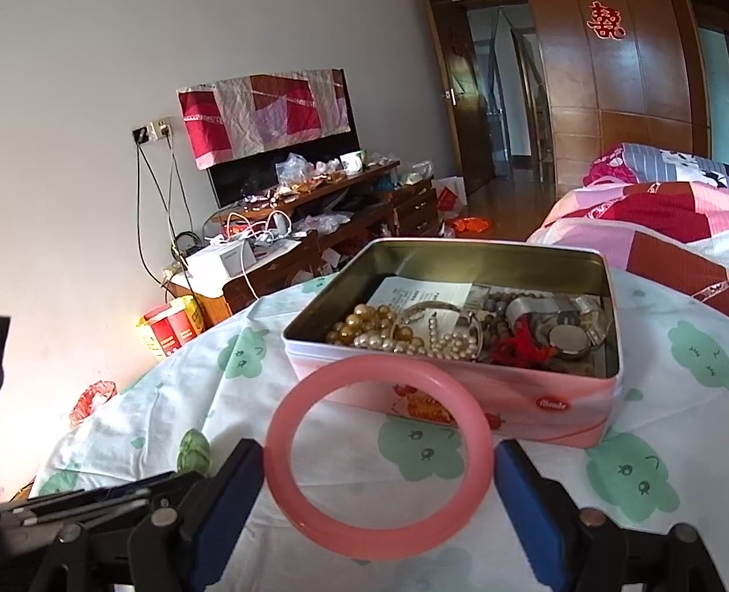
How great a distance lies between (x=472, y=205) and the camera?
9.178 ft

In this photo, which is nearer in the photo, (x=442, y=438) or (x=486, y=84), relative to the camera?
(x=442, y=438)

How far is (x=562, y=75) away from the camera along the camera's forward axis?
211.4 centimetres

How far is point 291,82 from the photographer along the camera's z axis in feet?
4.81

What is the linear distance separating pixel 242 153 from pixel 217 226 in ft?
1.07

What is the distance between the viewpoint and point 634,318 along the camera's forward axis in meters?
0.22

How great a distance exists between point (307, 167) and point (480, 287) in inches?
49.95

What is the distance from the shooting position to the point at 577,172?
2.44 m

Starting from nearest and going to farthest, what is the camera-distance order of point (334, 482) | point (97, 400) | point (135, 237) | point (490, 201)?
point (334, 482), point (97, 400), point (135, 237), point (490, 201)

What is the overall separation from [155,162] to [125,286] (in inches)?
20.13

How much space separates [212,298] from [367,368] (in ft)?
3.75

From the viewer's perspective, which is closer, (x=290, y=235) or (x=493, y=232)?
(x=290, y=235)

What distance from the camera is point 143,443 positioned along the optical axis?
0.21 metres

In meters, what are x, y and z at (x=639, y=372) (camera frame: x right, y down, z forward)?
(0.176, 0.042, 0.178)

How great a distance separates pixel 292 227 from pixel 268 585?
137.0 centimetres

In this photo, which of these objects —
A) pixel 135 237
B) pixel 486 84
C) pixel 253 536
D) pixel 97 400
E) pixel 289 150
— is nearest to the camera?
pixel 253 536

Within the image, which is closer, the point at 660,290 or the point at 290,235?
the point at 660,290

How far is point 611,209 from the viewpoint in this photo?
62.4 cm

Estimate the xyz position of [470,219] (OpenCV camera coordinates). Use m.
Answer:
(0.691, -0.523, 2.297)

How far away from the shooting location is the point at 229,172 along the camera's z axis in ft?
4.46

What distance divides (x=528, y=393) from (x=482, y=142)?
3.68 meters

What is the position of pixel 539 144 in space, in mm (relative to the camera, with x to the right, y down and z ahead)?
(1827, -1685, 3318)

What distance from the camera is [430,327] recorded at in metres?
0.26
